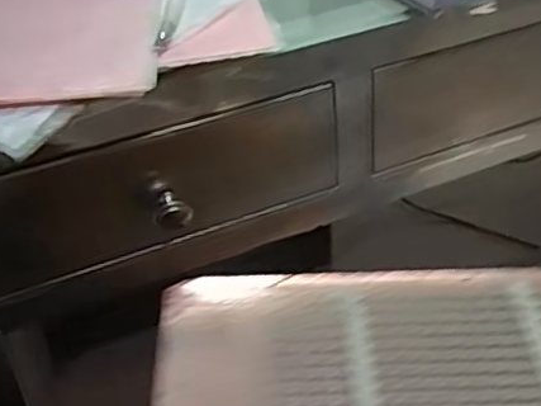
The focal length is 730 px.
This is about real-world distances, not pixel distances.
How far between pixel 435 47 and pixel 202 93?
174mm

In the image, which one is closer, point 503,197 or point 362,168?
point 362,168

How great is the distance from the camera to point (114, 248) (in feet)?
1.61

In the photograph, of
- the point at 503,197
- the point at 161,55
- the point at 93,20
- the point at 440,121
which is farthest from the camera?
the point at 503,197

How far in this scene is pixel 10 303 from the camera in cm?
47.4

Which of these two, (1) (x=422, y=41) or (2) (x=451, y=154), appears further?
(2) (x=451, y=154)

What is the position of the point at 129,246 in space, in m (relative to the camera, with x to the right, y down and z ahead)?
(-0.094, 0.029, 0.491)

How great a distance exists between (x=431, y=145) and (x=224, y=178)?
160mm

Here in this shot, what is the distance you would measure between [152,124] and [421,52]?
196 mm

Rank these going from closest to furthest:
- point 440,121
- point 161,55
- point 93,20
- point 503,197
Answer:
point 161,55
point 93,20
point 440,121
point 503,197

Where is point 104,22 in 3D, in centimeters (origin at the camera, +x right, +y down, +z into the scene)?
(-11.0, -11.9, 47.9)

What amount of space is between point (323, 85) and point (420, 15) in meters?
0.08

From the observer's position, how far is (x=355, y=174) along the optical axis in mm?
550

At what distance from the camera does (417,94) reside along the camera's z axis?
53.0 centimetres

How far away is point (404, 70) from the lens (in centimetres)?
51.5

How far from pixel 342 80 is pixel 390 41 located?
0.04m

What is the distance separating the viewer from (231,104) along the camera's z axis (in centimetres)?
46.8

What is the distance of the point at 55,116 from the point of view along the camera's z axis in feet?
1.29

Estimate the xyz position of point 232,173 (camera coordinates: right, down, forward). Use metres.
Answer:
(-0.027, -0.022, 0.528)

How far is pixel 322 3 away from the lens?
506 millimetres

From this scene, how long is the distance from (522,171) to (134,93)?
1.32 meters

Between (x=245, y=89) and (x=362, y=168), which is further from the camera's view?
(x=362, y=168)

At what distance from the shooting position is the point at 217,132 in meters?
0.49
